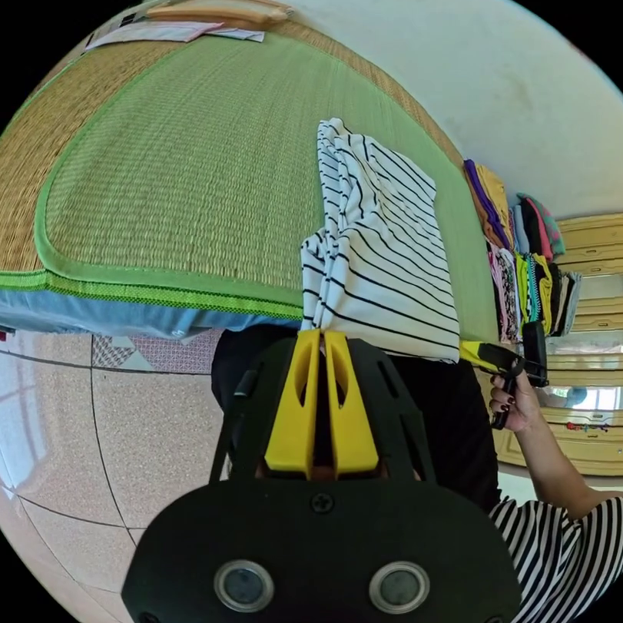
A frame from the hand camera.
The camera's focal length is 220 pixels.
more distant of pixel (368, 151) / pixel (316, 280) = pixel (368, 151)
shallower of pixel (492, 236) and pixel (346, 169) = pixel (346, 169)
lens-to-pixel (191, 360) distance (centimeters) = 94.4
